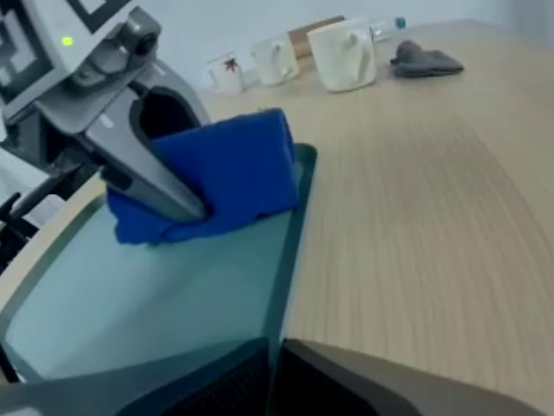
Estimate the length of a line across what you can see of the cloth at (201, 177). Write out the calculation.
Actual size: about 7.6 cm
Edges: (189, 128), (216, 234)
Size in the image = sqrt((216 - 189)^2 + (234 - 128)^2) = 109 px
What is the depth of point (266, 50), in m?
0.458
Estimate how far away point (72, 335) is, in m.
0.150
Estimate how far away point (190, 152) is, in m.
0.157
